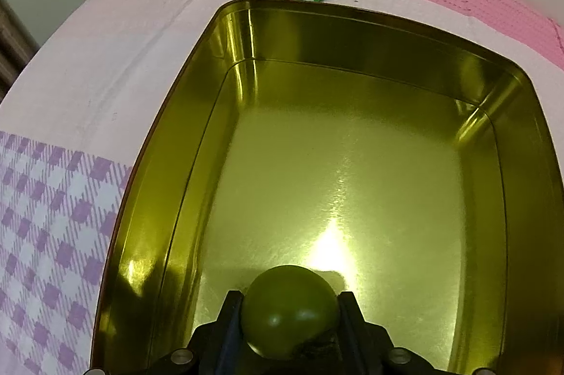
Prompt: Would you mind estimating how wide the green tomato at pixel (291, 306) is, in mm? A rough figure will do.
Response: 37 mm

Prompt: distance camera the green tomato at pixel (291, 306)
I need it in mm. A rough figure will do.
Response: 99 mm

